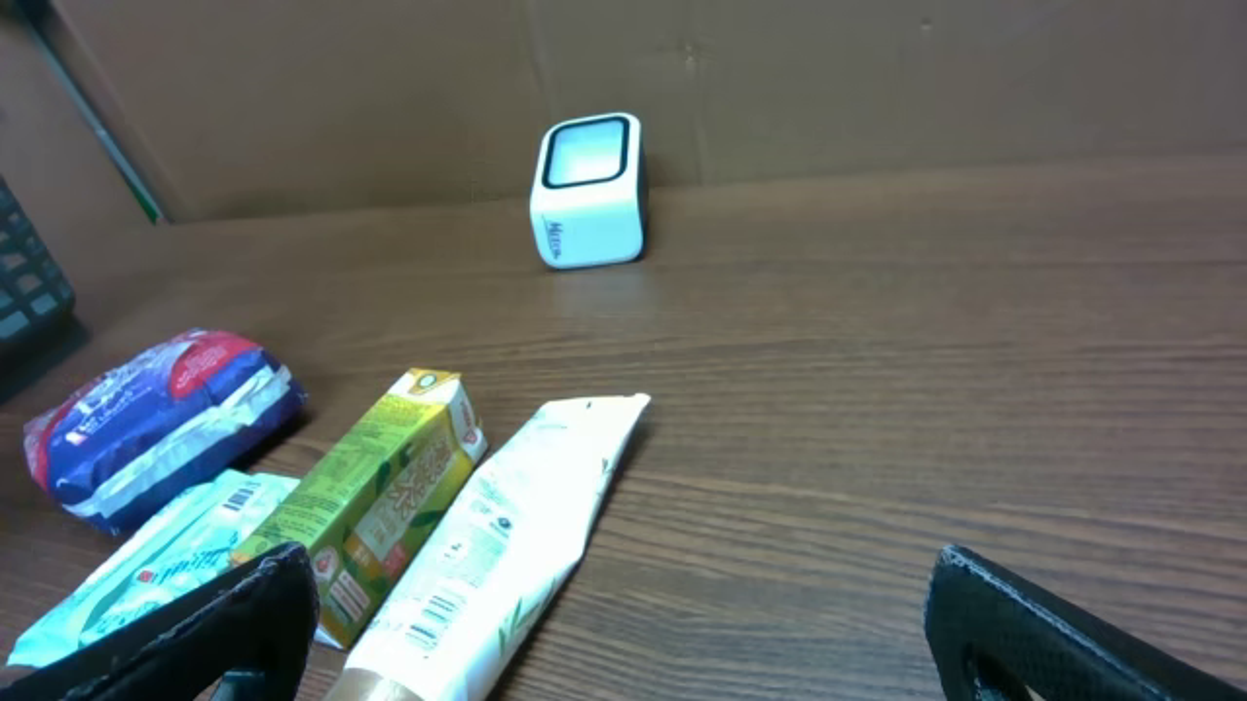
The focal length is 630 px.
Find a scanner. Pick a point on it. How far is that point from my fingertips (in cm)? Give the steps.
Where the fingertips would meet: pixel (616, 579), depth: about 9.5 cm
Scanner: pixel (591, 189), depth: about 50.4 cm
Forward = object depth - fingertip depth = 50.4 - 9.5 = 40.9 cm
Right of the fingertips: about -2.1 cm
Down from the fingertips: about -16.1 cm
Distance = sqrt(forward^2 + right^2 + down^2) = sqrt(40.9^2 + (-2.1)^2 + (-16.1)^2) = 44.0 cm
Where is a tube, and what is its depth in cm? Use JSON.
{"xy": [509, 536], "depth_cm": 28.4}
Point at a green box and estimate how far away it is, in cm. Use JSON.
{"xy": [380, 495], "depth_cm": 29.7}
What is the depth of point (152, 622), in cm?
6.9
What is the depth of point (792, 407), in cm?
35.3
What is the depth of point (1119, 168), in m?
0.496
